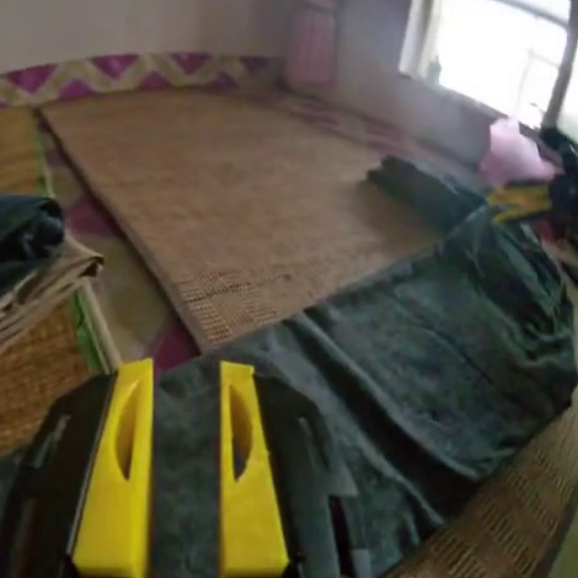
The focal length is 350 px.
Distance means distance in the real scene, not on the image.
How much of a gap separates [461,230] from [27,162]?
3.028 ft

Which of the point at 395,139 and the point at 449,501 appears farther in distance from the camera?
the point at 395,139

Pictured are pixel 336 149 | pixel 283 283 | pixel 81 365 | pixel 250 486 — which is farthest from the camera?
pixel 336 149

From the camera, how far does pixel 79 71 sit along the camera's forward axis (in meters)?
1.296

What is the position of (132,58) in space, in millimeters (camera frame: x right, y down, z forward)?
(-671, -1185, 1431)

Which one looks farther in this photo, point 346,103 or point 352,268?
point 346,103

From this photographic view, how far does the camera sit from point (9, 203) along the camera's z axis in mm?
287

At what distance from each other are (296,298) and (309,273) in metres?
0.061

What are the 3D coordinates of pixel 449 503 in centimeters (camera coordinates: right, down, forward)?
(16.0, 18.2, 27.0)

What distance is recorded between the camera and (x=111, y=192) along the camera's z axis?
1.847ft

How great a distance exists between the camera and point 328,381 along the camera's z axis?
1.118 ft

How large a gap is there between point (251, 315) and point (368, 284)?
0.185 metres

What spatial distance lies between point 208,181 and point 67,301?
42.3 centimetres

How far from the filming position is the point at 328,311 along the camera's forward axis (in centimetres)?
42.1

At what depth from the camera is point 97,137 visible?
2.702 ft

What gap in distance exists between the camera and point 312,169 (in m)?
0.848

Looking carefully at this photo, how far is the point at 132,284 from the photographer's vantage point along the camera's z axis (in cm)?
39.6

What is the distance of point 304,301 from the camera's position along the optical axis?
433 millimetres

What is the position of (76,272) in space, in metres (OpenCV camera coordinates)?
(-0.228, -0.026, 0.334)

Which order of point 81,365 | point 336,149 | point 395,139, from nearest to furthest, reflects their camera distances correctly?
point 81,365
point 336,149
point 395,139

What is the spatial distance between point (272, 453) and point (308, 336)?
0.987 ft

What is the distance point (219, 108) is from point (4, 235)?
1.182 metres

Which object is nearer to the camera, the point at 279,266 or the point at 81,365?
the point at 81,365
